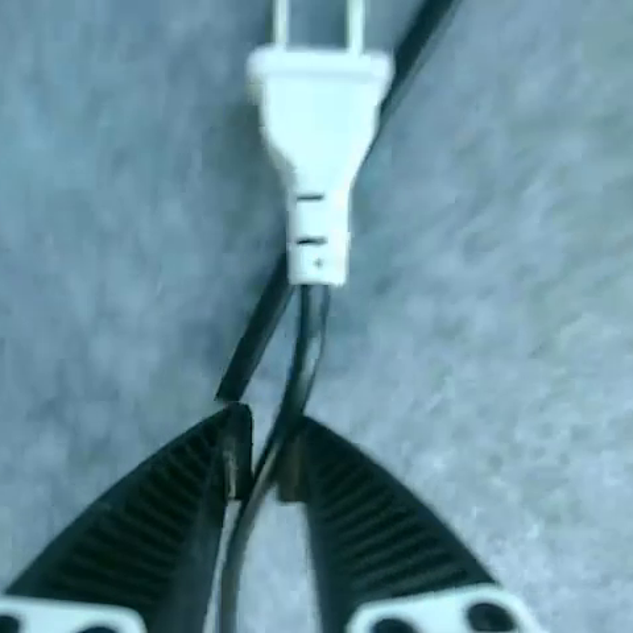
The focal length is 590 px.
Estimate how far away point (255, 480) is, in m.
0.119
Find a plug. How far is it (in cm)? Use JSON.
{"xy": [317, 95], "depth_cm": 9.7}
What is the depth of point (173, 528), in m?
0.092
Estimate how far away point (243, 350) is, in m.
0.125
